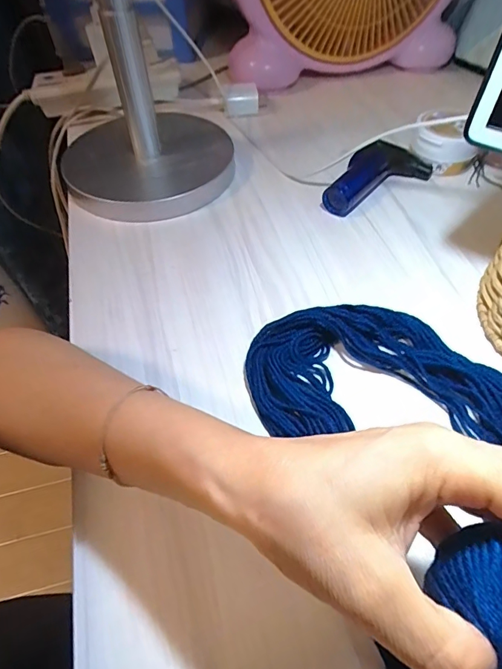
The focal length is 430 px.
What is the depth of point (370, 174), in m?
0.410
